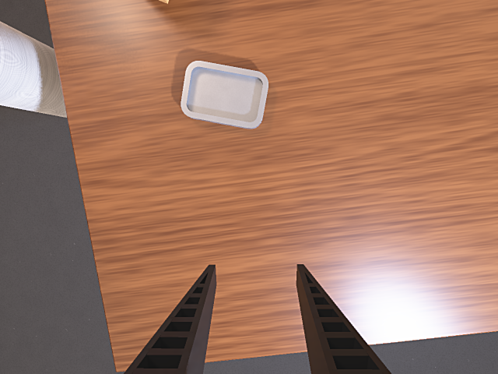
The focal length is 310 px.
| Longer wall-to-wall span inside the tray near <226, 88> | 6.8 cm |
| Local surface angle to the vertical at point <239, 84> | 90 degrees |
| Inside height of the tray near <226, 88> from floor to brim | 0.8 cm |
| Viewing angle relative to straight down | 6 degrees |
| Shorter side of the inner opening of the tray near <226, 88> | 4.2 cm |
